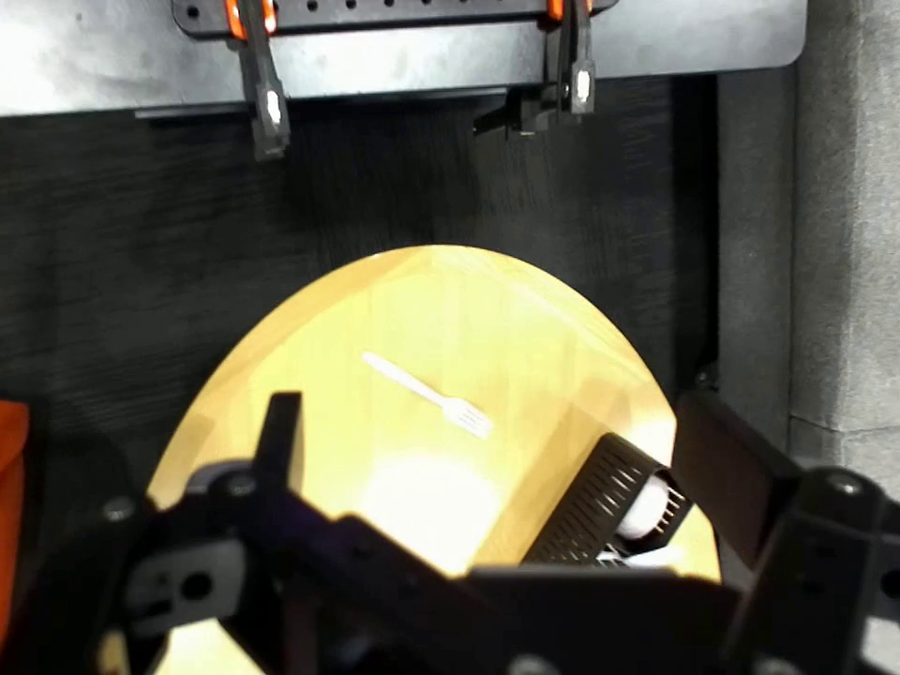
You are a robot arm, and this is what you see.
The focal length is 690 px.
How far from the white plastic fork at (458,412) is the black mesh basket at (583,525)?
About 17.2 cm.

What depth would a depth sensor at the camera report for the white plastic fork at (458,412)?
Approximately 74.0 cm.

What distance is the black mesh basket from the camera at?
Around 71.3 cm.

